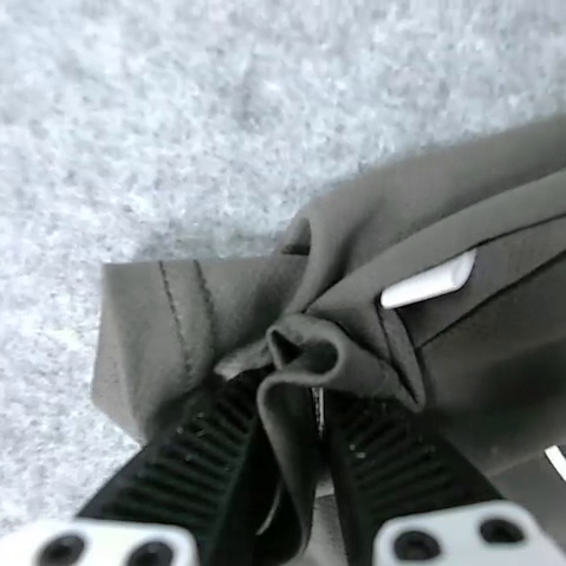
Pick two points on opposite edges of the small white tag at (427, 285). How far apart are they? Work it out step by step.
Physical span: about 2.2 cm
Endpoints: (382, 307), (473, 265)
Span in the image = sqrt((473 - 382)^2 + (307 - 265)^2) = 100 px
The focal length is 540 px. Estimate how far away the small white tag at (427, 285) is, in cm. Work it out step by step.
Depth = focal length * physical span / span in the image = 540 * 2.2 / 100 = 11.9 cm
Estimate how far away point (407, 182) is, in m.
0.12
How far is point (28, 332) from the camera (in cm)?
13.7
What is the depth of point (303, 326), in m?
0.12
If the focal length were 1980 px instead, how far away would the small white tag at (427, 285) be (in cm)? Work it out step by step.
Depth = focal length * physical span / span in the image = 1980 * 2.2 / 100 = 43.6 cm
